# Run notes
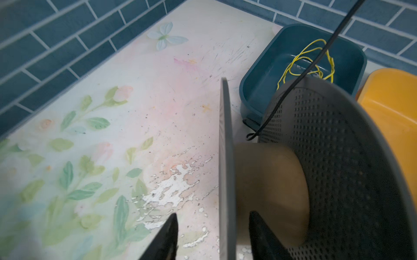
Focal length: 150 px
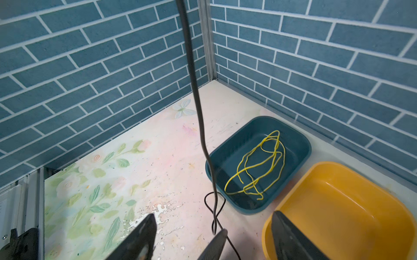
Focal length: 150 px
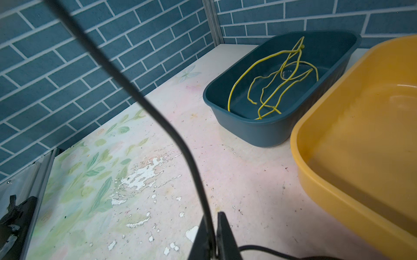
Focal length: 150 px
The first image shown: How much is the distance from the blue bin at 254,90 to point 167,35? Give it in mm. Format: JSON {"value_mm": 289}
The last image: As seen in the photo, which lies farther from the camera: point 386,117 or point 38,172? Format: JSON {"value": "point 38,172"}
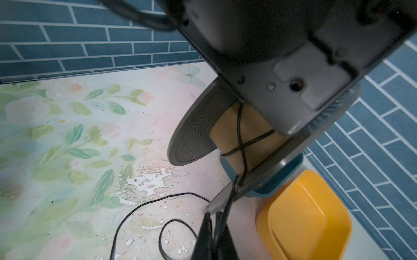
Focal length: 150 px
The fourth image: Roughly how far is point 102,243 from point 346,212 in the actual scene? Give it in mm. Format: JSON {"value_mm": 551}
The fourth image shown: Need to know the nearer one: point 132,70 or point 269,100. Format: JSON {"value": "point 269,100"}
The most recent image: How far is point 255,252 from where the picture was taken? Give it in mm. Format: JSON {"value_mm": 324}
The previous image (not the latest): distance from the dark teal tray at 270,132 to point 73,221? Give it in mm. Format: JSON {"value_mm": 364}
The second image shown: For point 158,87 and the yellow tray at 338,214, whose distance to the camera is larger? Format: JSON {"value": "point 158,87"}
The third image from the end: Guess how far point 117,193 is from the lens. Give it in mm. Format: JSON {"value_mm": 403}
